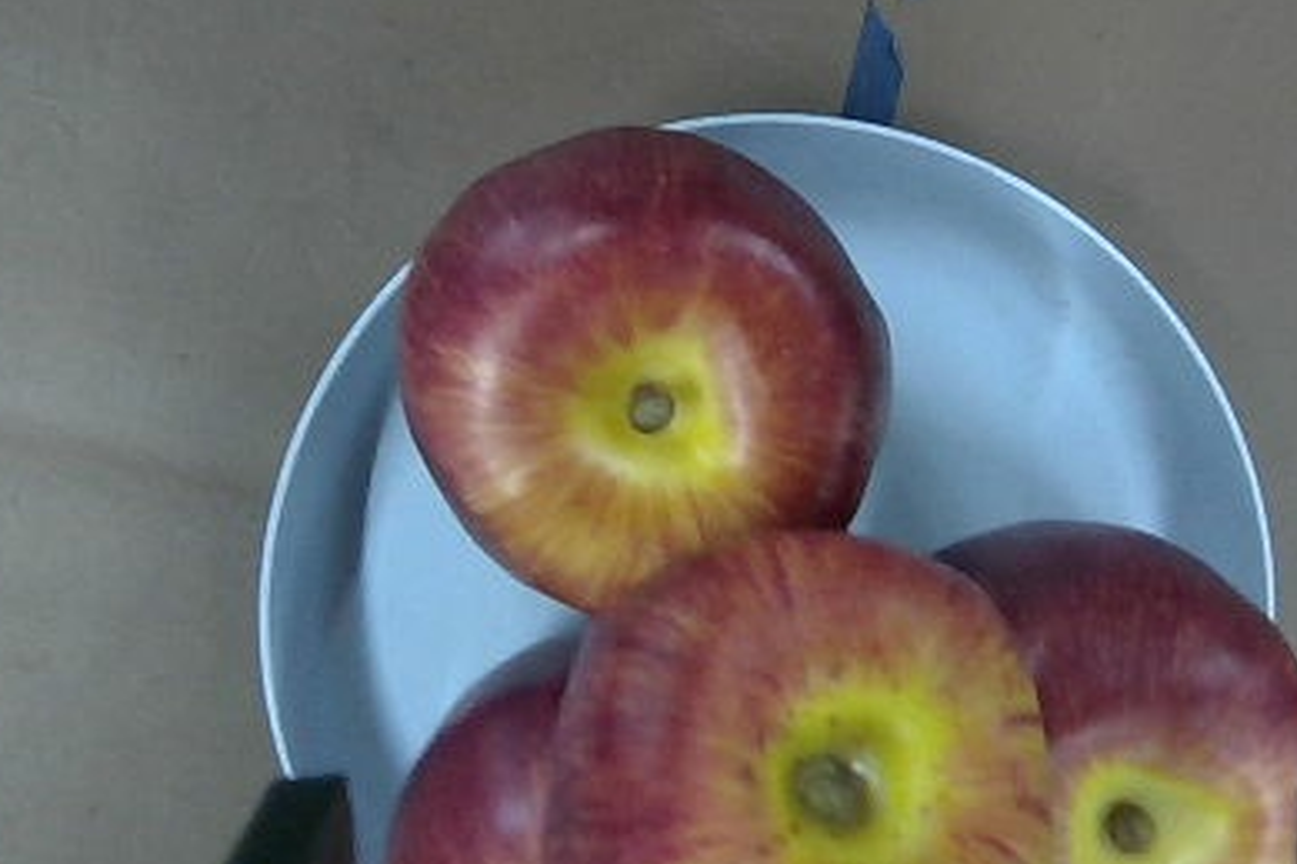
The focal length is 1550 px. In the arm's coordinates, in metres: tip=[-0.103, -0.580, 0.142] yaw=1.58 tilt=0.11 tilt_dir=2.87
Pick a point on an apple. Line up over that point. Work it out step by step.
Apple: at (798, 795)
Spot straight below the gripper: (807, 764)
Gap right in the picture ≈ -0.001 m
Gap up in the picture ≈ -0.003 m
Picture right, in the arm's axes = (cos(yaw), sin(yaw)) = (cos(1.58), sin(1.58)) = (-0.009, 1.000)
Picture up, in the arm's axes = (-sin(yaw), cos(yaw)) = (-1.000, -0.009)
Move = gap right × picture right + gap up × picture up = -0.001 × (-0.009, 1.000) + (-0.003) × (-1.000, -0.009) = (0.003, -0.001) m
Goal = tip + move = (-0.103, -0.580) + (0.003, -0.001) = (-0.100, -0.581) m
Length of the move = √(0.003² + (-0.001)²) = 0.003 m
Lined up already (within 0.02 m)? 0.003 < 0.02, so yes
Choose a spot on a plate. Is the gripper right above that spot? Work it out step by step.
Plate: at (1065, 348)
Spot straight below the gripper: (807, 764)
Gap right in the picture ≈ 0.057 m
Gap up in the picture ≈ 0.039 m
Picture right, in the arm's axes = (cos(yaw), sin(yaw)) = (cos(1.58), sin(1.58)) = (-0.009, 1.000)
Picture up, in the arm's axes = (-sin(yaw), cos(yaw)) = (-1.000, -0.009)
Move = gap right × picture right + gap up × picture up = 0.057 × (-0.009, 1.000) + 0.039 × (-1.000, -0.009) = (-0.040, 0.057) m
Goal = tip + move = (-0.103, -0.580) + (-0.040, 0.057) = (-0.143, -0.523) m
Length of the move = √((-0.040)² + 0.057²) = 0.070 m
Lined up (within 0.02 m)? 0.070 ≥ 0.02, so no
